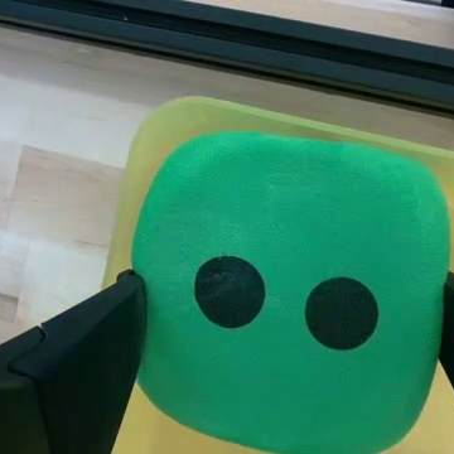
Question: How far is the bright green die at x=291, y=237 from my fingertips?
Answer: 2.0 cm

